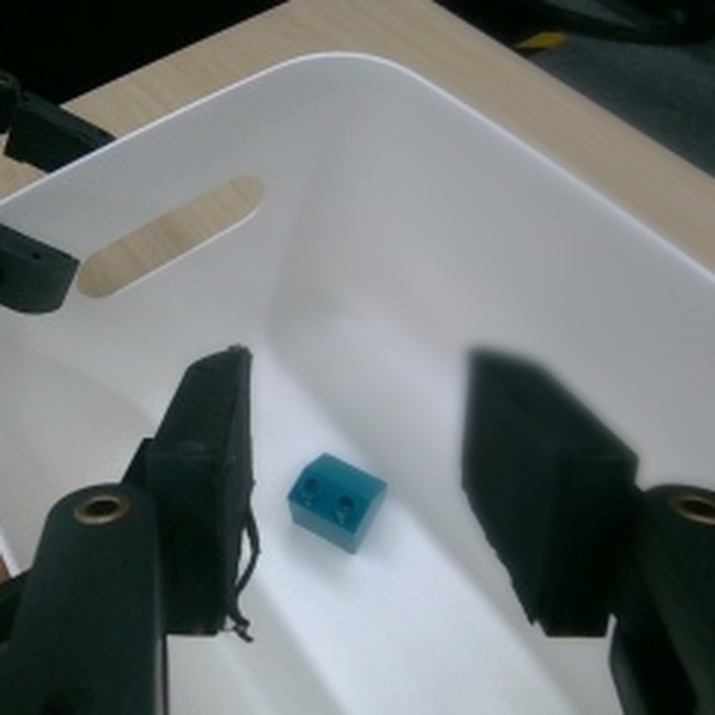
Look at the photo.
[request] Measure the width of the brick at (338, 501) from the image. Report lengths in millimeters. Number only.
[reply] 35
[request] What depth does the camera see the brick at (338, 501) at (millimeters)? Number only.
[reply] 261
